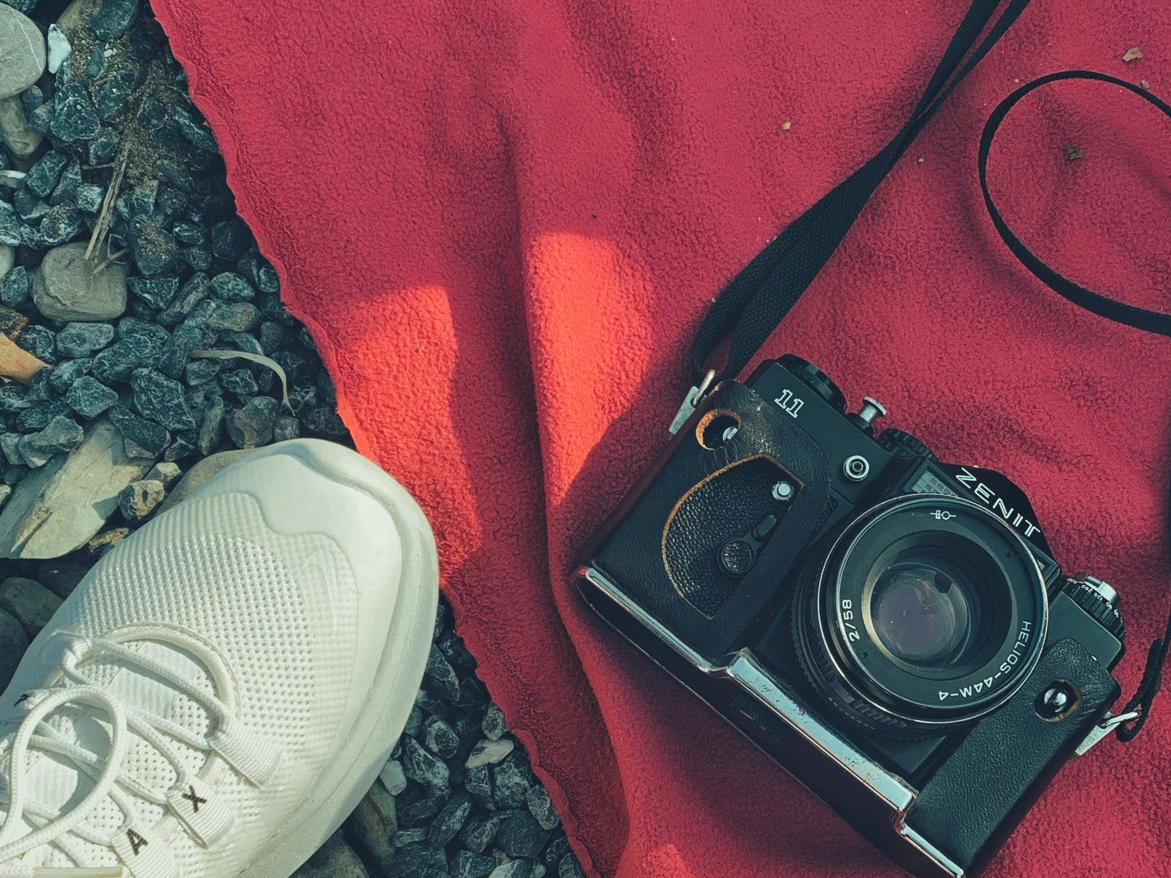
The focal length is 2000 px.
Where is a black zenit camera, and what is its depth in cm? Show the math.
Location: (865, 614)
Endpoints: (667, 456), (1053, 767)
Span in pixels = √((1053 - 667)² + (767 - 456)²) = 496 px
True span ≈ 13.2 cm
Depth = focal length × true span / span in pixels = 2000 × 13.2 / 496 = 53.2 cm
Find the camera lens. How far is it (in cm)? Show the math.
Location: (919, 614)
Endpoints: (799, 657), (1038, 571)
Span in pixels = √((1038 - 799)² + (657 - 571)²) = 254 px
True span ≈ 6.6 cm
Depth = focal length × true span / span in pixels = 2000 × 6.6 / 254 = 52.0 cm
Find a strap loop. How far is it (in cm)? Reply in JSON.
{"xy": [995, 21], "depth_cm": 59.5}
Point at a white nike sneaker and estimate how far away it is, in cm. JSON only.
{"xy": [129, 823], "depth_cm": 53.9}
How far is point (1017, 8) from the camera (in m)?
0.58
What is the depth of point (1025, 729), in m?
0.53
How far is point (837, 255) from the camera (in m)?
0.60
